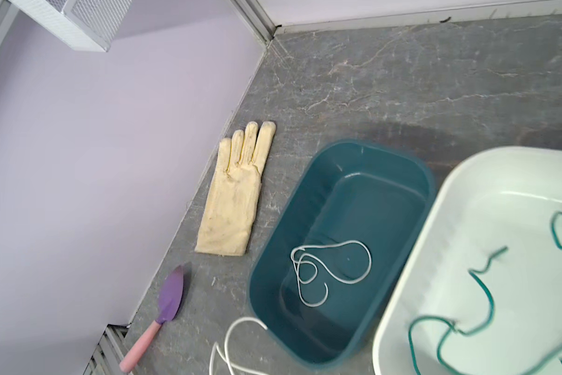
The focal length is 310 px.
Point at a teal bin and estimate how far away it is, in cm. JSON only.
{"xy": [363, 194], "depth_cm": 42.1}
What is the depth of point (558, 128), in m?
0.32
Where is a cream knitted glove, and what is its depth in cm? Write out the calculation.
Position in the image: (230, 210)
Opposite edges: (219, 254), (251, 122)
Apparent span = sqrt((251 - 219)**2 + (254 - 122)**2) = 136 px
Real span ~ 24.4 cm
Depth = focal length * real span / apparent span = 310 * 24.4 / 136 = 55.6 cm
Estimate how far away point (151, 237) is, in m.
0.70
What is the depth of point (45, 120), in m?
0.51
